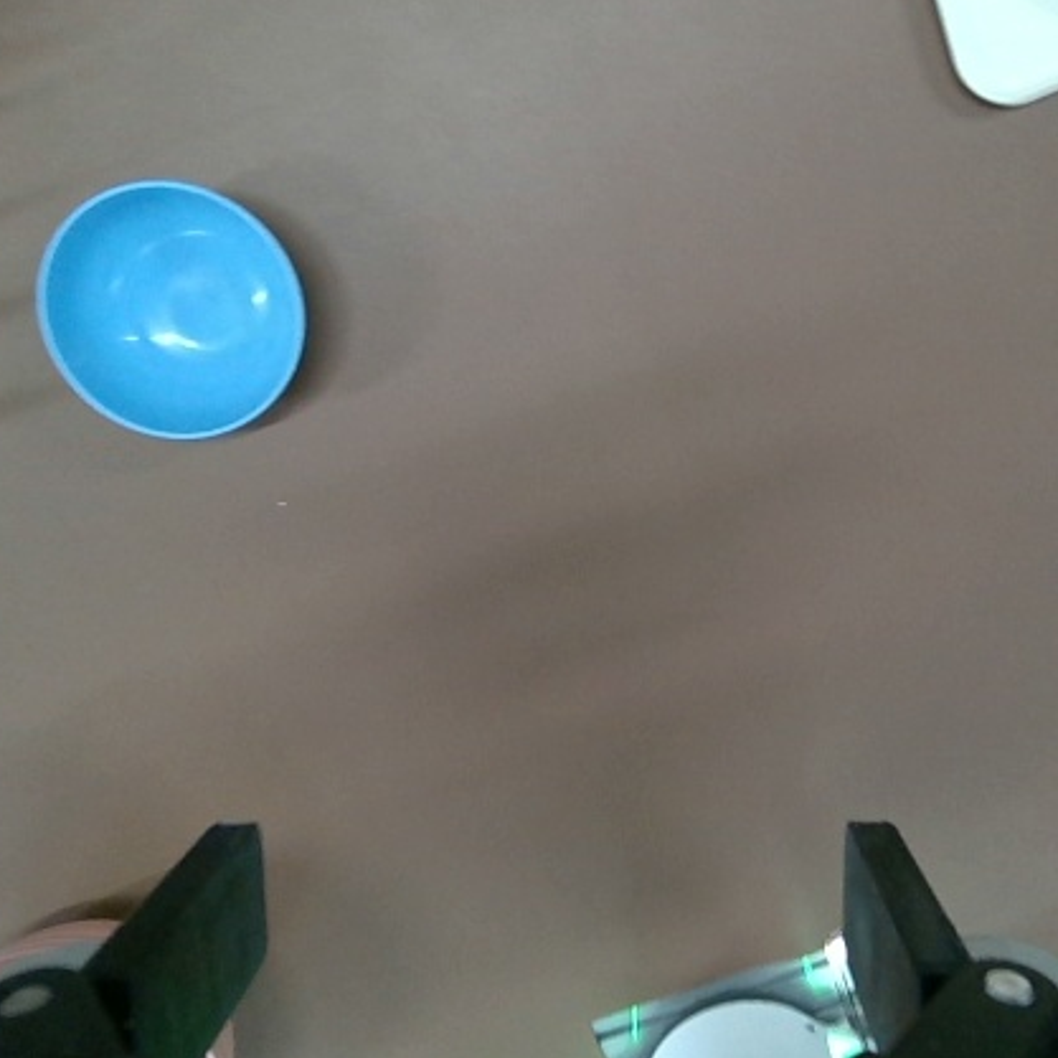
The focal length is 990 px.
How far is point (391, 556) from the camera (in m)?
0.61
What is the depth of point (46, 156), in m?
0.54
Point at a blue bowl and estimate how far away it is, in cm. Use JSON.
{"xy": [168, 295], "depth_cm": 55.4}
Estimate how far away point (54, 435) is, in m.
0.58
